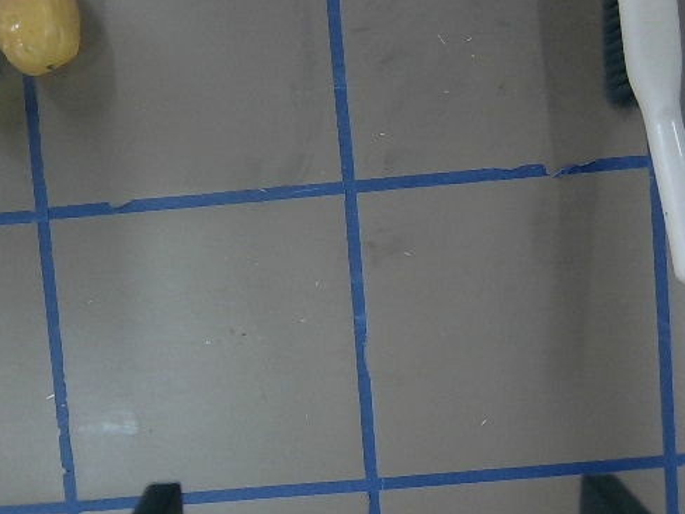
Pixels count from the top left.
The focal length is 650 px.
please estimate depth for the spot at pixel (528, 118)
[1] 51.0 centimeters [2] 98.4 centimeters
1
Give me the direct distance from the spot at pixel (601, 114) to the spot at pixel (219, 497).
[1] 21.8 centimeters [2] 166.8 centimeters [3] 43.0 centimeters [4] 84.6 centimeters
3
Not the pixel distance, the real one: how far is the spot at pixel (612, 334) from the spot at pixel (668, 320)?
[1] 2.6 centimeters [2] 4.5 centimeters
2
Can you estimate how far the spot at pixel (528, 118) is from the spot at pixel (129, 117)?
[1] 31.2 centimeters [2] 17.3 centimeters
1
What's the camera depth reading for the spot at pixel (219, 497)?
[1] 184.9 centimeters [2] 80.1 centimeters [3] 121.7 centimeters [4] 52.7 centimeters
4
